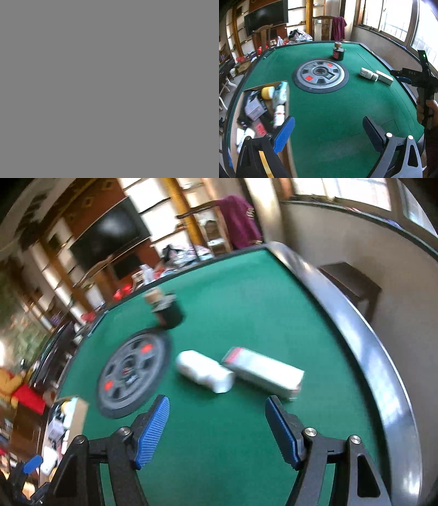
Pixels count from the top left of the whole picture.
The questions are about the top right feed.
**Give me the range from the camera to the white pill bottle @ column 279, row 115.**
Roughly 167 millimetres.

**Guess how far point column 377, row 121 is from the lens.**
Roughly 208 millimetres.

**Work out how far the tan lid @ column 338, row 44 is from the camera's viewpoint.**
Roughly 365 millimetres.

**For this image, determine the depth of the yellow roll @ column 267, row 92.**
Roughly 207 millimetres.

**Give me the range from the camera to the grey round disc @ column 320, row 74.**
Roughly 328 millimetres.

